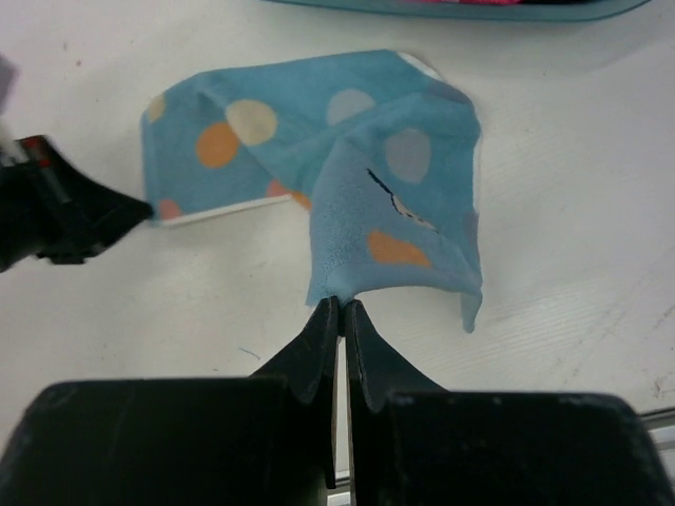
Looking through the camera, the point at x=99, y=442 is about 3.1 centimetres away.
Looking through the camera, the point at x=76, y=271 is about 46.4 centimetres away.
Looking through the camera, the point at x=649, y=334 is about 32.7 centimetres away.
Looking through the camera, the point at x=150, y=113 is about 42.7 centimetres away.
Looking through the camera, the point at x=542, y=199 is about 34.0 centimetres away.
Looking through the camera, the point at x=100, y=151 is about 44.6 centimetres away.
The point at x=303, y=45 sits 38.3 centimetres from the camera.
